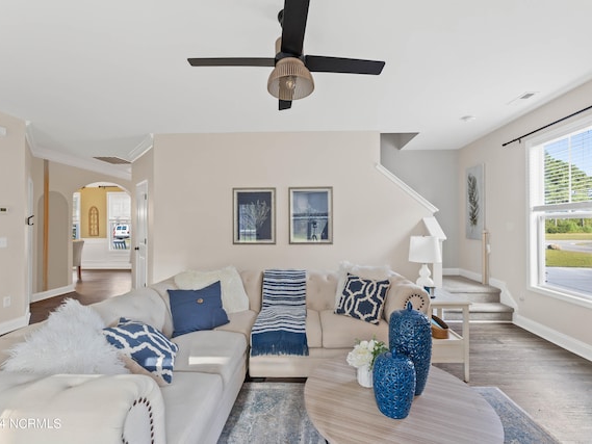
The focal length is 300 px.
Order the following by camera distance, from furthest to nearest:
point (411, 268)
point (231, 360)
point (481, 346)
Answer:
point (411, 268)
point (481, 346)
point (231, 360)

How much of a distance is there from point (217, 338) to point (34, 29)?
2.51 meters

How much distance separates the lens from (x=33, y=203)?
528 centimetres

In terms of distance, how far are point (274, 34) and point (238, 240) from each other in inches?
110

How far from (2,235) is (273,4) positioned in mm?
4165

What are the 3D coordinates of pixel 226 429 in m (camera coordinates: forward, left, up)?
(1.93, 0.44, -1.32)

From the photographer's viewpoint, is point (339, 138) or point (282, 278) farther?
point (339, 138)

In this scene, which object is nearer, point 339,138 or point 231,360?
point 231,360

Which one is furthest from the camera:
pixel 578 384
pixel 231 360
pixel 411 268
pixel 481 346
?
pixel 411 268

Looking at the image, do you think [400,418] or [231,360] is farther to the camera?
[231,360]

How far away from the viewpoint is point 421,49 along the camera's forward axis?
7.59 feet

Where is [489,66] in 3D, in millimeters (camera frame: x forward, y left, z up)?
(2544, -1642, 1323)

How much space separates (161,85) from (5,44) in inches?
42.3

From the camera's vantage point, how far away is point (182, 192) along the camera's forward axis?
4398mm

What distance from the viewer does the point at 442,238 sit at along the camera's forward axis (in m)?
3.75

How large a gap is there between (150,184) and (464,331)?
4.42 meters

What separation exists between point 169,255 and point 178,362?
2.74m

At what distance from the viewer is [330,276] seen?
3227 mm

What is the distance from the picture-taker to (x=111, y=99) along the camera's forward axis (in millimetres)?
3229

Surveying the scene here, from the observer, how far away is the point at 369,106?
340 centimetres

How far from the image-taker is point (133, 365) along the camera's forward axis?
150cm

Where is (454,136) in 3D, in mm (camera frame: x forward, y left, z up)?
(4618, -2432, 1310)

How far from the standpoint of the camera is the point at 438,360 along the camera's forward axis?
2479 millimetres
